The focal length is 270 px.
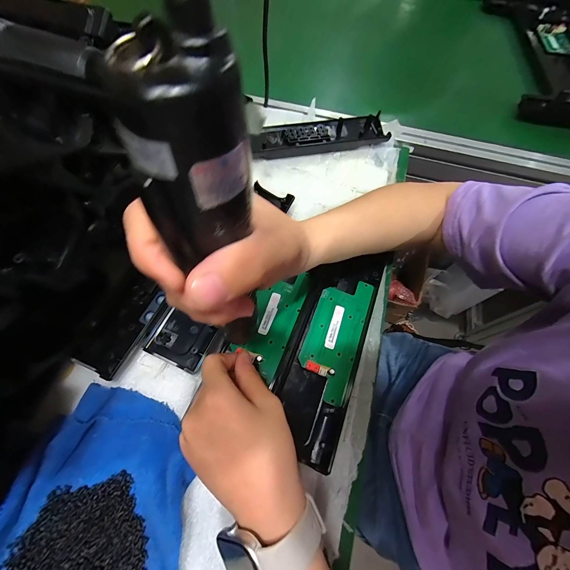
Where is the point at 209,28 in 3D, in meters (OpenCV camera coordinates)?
(-0.289, -0.985, 1.026)

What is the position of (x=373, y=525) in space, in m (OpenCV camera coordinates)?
(0.124, 0.337, 0.374)

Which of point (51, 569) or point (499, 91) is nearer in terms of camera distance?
point (51, 569)

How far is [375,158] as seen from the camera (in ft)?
1.35

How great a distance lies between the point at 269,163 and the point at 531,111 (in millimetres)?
469

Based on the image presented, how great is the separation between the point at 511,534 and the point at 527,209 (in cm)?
25.4

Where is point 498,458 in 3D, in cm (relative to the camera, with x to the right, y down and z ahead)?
(18.5, 15.0, 23.1)

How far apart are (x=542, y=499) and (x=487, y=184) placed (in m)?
0.27

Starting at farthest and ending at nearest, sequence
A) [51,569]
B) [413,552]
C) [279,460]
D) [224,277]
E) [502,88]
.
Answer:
[502,88] → [413,552] → [51,569] → [279,460] → [224,277]

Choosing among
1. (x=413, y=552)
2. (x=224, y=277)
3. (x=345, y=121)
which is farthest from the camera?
(x=345, y=121)

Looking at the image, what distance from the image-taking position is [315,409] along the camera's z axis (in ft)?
0.85

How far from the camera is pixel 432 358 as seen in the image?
447mm

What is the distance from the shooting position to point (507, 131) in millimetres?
488

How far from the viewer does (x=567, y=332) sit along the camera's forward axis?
20.8 centimetres

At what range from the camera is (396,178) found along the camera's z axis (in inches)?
15.86

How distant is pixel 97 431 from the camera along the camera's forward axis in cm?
24.4

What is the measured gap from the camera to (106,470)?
0.23 metres

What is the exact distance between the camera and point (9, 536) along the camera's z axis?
0.21 metres

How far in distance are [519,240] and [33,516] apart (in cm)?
46.4

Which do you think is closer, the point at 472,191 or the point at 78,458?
the point at 78,458

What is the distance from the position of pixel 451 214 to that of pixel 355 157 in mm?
198

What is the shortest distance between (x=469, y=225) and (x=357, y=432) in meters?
0.23

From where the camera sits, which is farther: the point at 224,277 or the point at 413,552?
the point at 413,552
